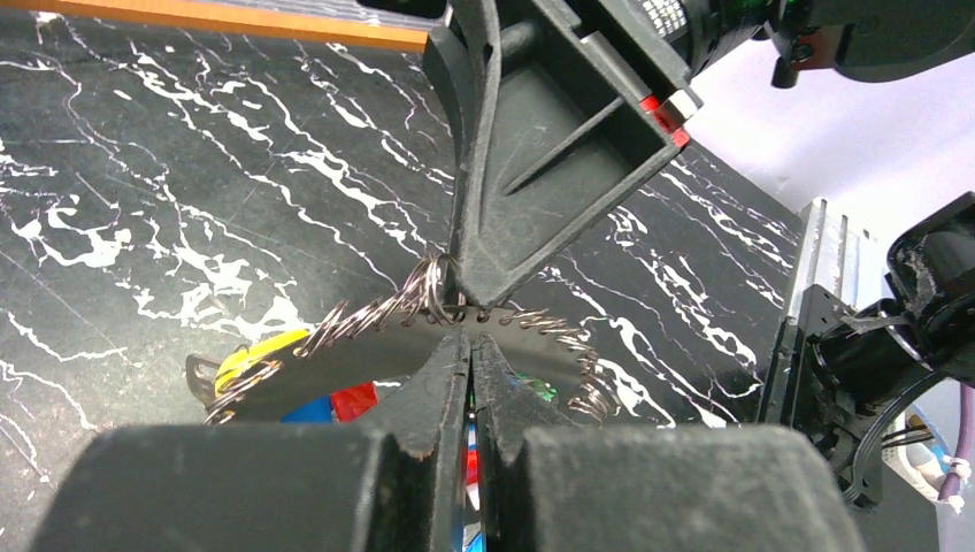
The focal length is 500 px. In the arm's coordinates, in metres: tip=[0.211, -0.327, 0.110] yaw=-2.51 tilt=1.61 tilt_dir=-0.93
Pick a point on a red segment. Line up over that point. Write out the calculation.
Red segment: pixel (353, 399)
Where the gripper would land: (470, 339)
Offset right in the picture: about -0.026 m
Offset up in the picture: about -0.005 m
Picture right, in the arm's axes = (cos(yaw), sin(yaw)) = (cos(-2.51), sin(-2.51)) = (-0.807, -0.590)
Picture up, in the arm's axes = (-sin(yaw), cos(yaw)) = (0.590, -0.807)
Move = offset right * picture right + offset up * picture up = -0.026 * (-0.807, -0.590) + (-0.005) * (0.590, -0.807) = (0.018, 0.019) m
New position = tip + move = (0.211, -0.327) + (0.018, 0.019) = (0.229, -0.308) m
Length of the move = sqrt(0.018^2 + 0.019^2) = 0.026 m
Lined up before the move (within 0.02 m)? 0.026 >= 0.02, so no
